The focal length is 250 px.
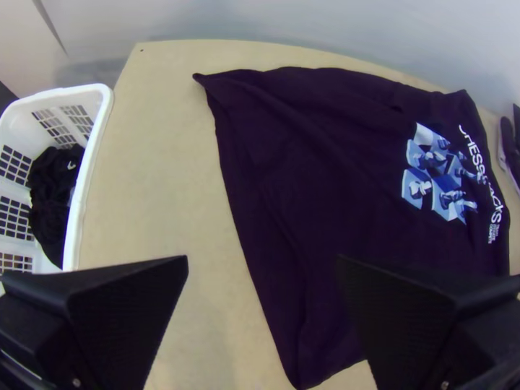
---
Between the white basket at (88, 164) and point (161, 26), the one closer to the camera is the white basket at (88, 164).
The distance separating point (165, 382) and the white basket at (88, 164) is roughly 35 cm.
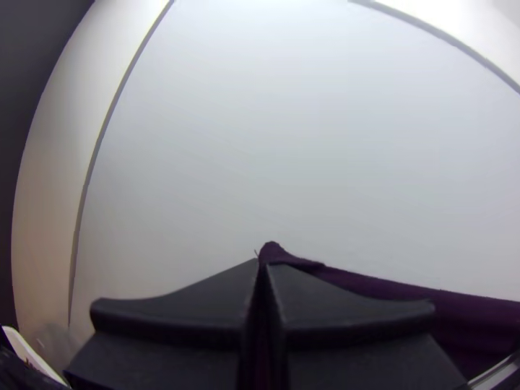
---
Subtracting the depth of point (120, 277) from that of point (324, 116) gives -9 cm.
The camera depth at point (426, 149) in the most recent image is 46 cm.
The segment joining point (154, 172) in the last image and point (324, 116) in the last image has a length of 43 cm.
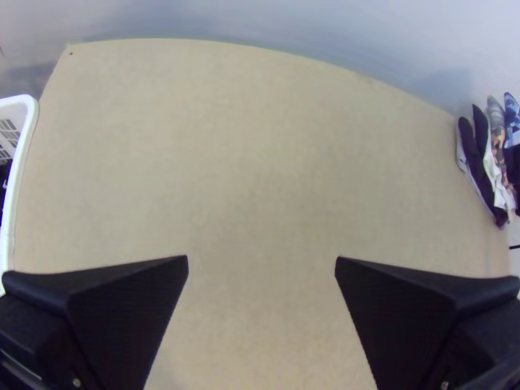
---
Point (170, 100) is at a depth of 32 cm.
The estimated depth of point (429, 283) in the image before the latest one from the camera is 45 cm.
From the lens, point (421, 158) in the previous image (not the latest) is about 47 cm away.
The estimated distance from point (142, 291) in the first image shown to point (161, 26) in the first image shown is 67 cm.
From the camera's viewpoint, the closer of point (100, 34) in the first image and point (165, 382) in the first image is point (165, 382) in the first image.
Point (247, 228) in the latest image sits 31 cm from the camera.
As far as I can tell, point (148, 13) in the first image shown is 45 cm from the camera.
